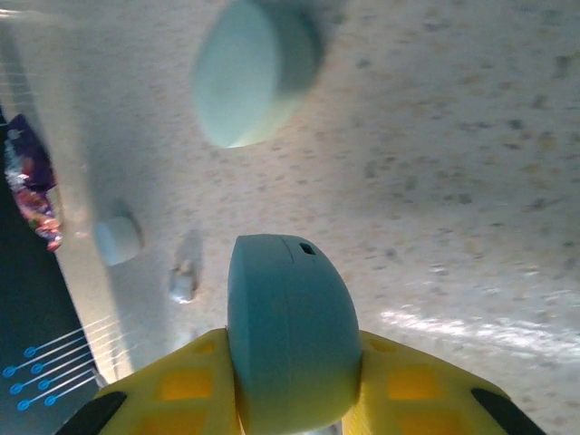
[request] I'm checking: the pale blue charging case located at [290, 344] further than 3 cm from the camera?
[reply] Yep.
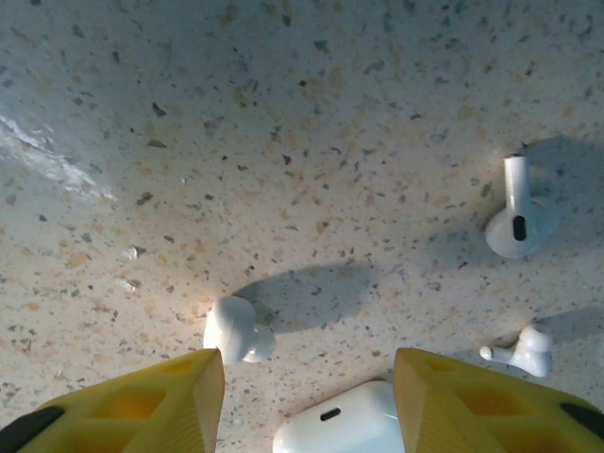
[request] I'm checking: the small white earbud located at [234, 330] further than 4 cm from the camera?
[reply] Yep.
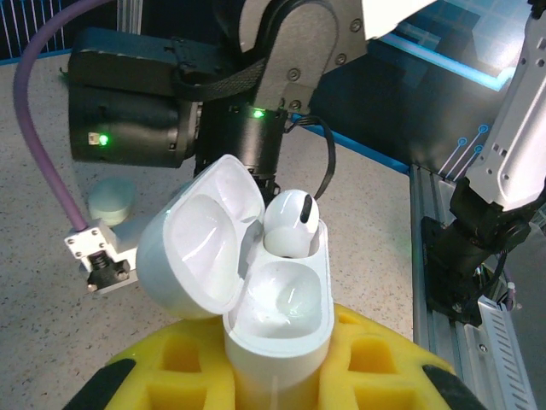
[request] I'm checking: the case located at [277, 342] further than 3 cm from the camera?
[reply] Yep.
